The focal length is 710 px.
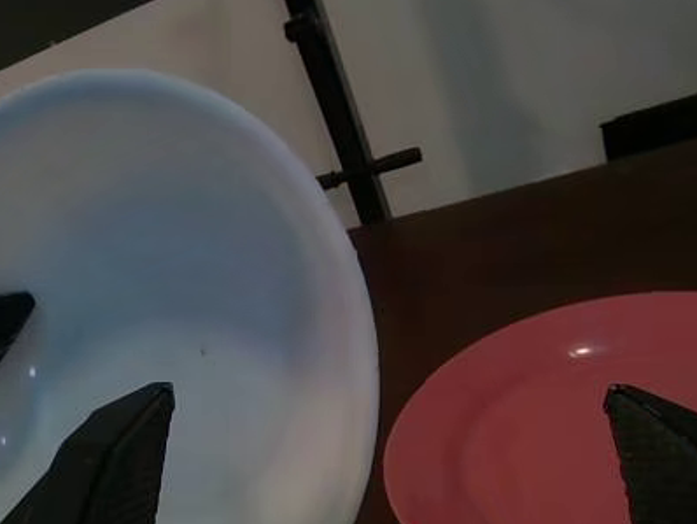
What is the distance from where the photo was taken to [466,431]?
333 millimetres

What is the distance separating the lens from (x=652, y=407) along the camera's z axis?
0.10 meters

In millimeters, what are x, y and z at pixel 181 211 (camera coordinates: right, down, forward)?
(-41, -12, 172)

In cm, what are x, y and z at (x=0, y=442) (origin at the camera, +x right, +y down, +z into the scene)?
(-9.5, 4.9, 18.6)

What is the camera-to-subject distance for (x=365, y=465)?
140 millimetres

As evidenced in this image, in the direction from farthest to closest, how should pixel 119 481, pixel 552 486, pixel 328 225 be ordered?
pixel 552 486
pixel 328 225
pixel 119 481

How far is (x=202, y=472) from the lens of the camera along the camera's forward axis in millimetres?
172

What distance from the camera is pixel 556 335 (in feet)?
1.22

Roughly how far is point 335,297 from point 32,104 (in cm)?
8.1

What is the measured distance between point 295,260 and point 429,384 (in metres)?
0.22

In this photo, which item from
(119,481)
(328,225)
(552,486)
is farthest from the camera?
(552,486)

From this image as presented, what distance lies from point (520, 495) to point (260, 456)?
161mm

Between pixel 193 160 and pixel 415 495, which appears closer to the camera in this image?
pixel 193 160

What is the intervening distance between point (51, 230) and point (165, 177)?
0.128 ft

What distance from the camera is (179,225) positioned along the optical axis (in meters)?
0.17

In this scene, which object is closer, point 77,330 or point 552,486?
point 77,330

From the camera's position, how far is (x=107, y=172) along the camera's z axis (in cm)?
17.2

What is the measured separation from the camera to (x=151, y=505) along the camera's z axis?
0.09 metres

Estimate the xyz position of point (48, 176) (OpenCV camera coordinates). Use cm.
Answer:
(-7.4, -2.1, 17.3)

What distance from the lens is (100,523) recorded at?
0.07m

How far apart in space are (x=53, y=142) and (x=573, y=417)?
0.824 feet

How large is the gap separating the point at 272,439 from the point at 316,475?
18 millimetres

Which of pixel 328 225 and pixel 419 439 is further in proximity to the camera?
pixel 419 439
